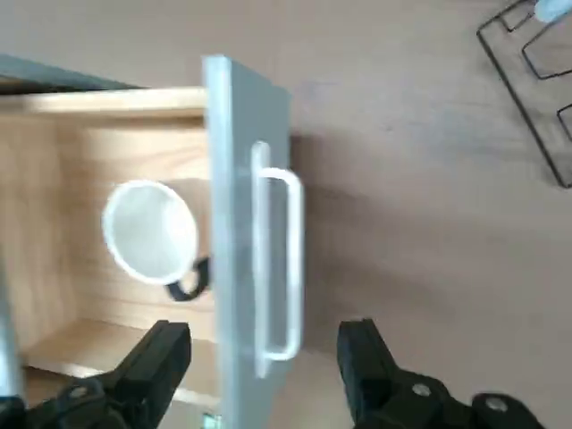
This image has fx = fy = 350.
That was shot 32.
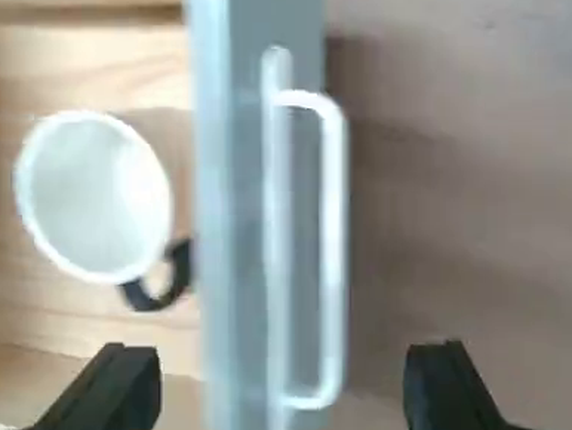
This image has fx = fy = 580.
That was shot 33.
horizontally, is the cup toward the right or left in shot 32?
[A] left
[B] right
A
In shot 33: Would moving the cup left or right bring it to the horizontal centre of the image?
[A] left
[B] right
B
